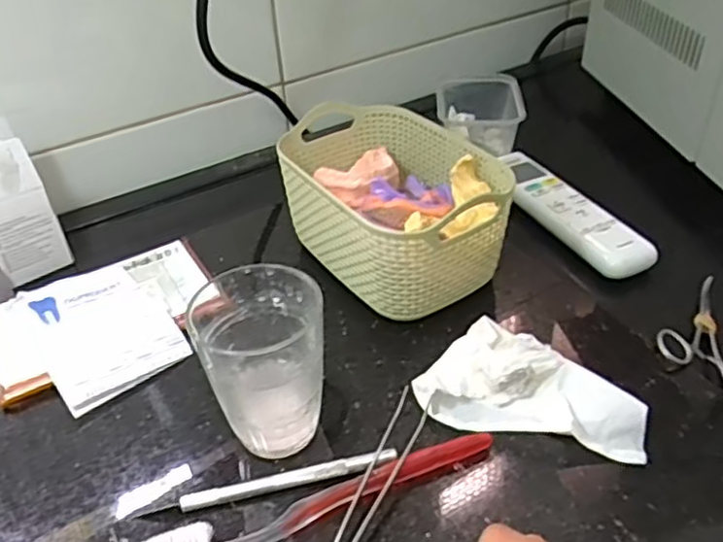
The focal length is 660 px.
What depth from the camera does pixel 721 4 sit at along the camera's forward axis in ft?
1.677

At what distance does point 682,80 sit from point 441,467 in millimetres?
420

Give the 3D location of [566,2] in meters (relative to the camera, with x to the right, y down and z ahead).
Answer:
(0.257, -0.338, 0.834)

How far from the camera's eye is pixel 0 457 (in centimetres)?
38.1

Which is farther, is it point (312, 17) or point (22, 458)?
point (312, 17)

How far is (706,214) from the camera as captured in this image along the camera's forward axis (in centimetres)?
55.9

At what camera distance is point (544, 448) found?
366 millimetres

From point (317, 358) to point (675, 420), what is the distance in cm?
20.7

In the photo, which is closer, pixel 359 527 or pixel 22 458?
pixel 359 527

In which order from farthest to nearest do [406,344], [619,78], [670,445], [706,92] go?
[619,78] > [706,92] > [406,344] > [670,445]

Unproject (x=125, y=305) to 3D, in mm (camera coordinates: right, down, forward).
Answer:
(-162, 24, 455)

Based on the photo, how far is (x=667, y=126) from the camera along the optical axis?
0.610m

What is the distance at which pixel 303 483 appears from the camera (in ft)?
1.156

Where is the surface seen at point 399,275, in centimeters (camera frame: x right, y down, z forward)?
(2.4, 0.3, 41.5)

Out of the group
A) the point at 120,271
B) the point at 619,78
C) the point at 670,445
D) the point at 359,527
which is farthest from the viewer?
the point at 619,78

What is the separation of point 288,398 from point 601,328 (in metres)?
0.218

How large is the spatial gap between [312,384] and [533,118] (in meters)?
0.602

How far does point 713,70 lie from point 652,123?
0.103 metres

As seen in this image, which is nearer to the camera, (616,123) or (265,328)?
(265,328)

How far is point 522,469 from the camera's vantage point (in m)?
0.355

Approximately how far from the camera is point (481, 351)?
40.4 centimetres

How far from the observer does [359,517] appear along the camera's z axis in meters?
0.328

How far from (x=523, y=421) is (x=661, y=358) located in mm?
103
